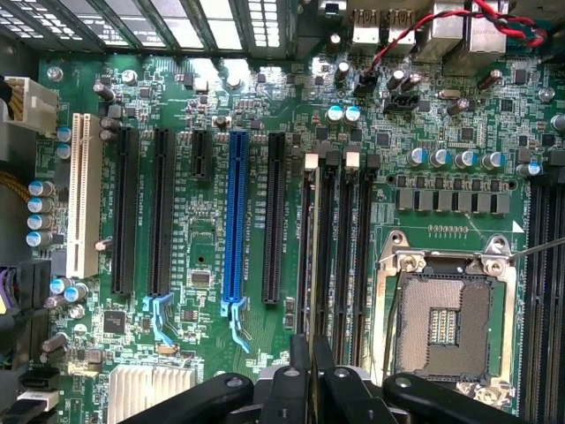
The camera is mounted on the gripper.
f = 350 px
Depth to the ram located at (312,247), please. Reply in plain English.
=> The image puts the ram located at (312,247) at a depth of 18.9 cm.
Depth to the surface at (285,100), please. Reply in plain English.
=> The image puts the surface at (285,100) at a depth of 19.1 cm.
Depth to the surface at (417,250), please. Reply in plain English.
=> The image puts the surface at (417,250) at a depth of 19.0 cm.
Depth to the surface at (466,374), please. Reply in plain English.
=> The image puts the surface at (466,374) at a depth of 18.8 cm.
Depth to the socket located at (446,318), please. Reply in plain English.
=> The image puts the socket located at (446,318) at a depth of 19.0 cm.
